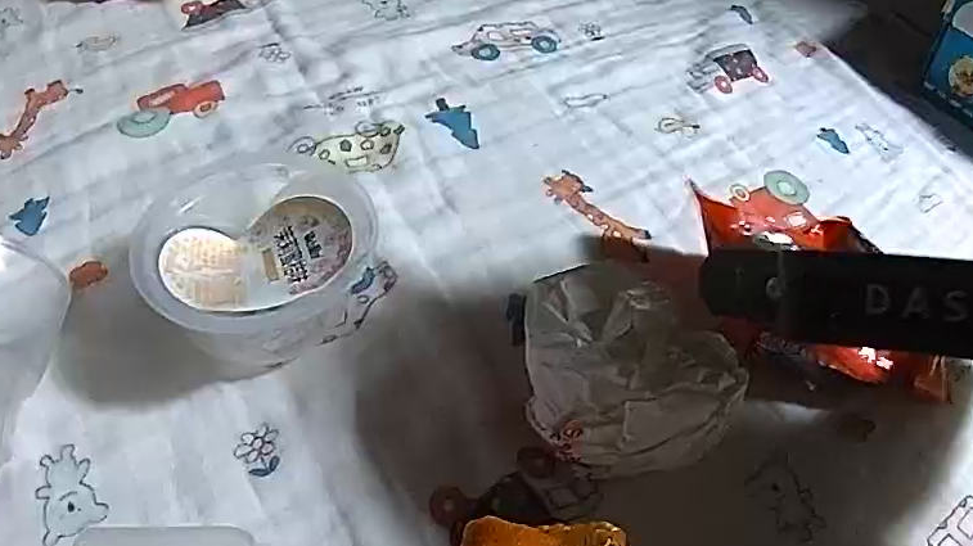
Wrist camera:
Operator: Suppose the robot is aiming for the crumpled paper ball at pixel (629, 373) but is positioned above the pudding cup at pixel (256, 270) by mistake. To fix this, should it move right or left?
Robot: right
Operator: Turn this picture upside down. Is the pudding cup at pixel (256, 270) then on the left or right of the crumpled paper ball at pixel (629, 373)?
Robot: right
